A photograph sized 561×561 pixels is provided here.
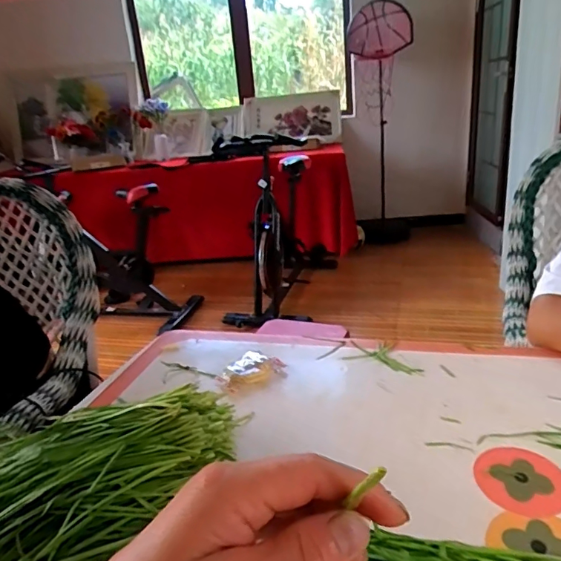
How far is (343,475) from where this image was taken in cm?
19.3

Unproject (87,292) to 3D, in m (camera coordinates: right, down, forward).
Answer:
(-0.461, 0.029, 1.135)

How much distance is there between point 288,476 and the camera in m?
0.187

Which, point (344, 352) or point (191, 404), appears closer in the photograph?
point (191, 404)

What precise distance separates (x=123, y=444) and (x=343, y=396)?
0.341 meters

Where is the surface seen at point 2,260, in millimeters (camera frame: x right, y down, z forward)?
(-703, -52, 1198)

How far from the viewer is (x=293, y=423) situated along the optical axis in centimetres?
64.9

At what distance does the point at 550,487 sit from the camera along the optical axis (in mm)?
505

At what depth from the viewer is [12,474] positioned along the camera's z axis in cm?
48.0

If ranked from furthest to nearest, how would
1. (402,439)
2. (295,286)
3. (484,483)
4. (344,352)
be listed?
(295,286) → (344,352) → (402,439) → (484,483)

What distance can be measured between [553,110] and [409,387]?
175.6 cm

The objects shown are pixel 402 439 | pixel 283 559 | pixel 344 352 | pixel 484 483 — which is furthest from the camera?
pixel 344 352

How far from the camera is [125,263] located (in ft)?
7.727

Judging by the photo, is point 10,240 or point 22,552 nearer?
point 22,552

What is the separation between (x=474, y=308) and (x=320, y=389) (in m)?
2.080

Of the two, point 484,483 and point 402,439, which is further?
point 402,439

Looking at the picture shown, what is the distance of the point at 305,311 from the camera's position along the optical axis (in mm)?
2530

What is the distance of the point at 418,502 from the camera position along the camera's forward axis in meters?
0.494

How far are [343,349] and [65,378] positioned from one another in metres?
0.592

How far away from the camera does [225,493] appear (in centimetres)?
18.6

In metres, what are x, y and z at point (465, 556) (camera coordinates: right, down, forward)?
(0.161, 0.240, 0.411)

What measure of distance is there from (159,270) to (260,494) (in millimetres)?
2647

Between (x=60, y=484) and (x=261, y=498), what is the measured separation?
35.7 cm
